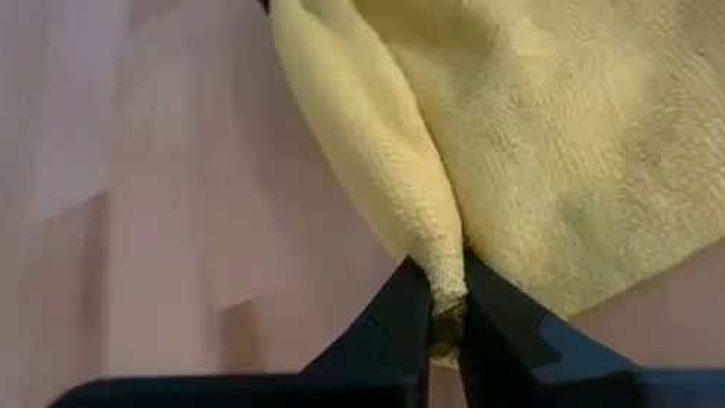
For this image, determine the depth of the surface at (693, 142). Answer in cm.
about 10.0 centimeters
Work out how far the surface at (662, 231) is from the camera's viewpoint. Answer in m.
about 0.099 meters
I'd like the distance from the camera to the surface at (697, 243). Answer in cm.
about 9.7 centimeters
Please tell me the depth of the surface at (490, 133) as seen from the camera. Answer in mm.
about 116 millimeters
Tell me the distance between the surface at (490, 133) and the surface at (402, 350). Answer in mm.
about 70 millimeters
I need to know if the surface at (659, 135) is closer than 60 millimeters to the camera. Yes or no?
no
